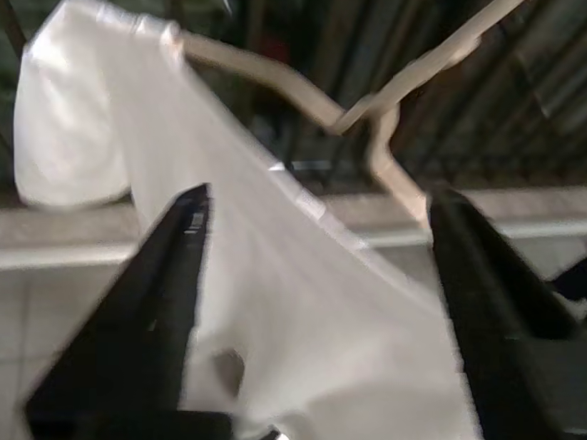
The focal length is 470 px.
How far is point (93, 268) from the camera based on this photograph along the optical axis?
128.5 cm

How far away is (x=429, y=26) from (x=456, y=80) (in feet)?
0.575

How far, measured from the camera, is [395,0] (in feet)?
2.656

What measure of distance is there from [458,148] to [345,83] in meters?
0.447

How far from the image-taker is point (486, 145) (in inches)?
49.91

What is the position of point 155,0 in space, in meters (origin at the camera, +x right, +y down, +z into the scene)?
(-0.225, -0.359, 0.742)

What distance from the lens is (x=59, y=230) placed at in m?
1.127

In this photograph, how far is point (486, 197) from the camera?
1.409 meters

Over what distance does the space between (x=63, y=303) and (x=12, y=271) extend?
17.1 centimetres

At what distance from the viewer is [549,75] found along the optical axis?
103.9 cm

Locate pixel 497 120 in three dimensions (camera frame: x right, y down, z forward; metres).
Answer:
(0.510, -0.251, 1.171)

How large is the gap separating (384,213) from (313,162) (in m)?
0.251

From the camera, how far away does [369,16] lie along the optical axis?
83.8cm

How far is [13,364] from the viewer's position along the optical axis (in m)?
1.162

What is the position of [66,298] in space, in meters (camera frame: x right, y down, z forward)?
(-0.622, 0.214, 1.245)

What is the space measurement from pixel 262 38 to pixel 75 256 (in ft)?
2.574

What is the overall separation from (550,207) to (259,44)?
3.544 feet

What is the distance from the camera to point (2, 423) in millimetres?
1107
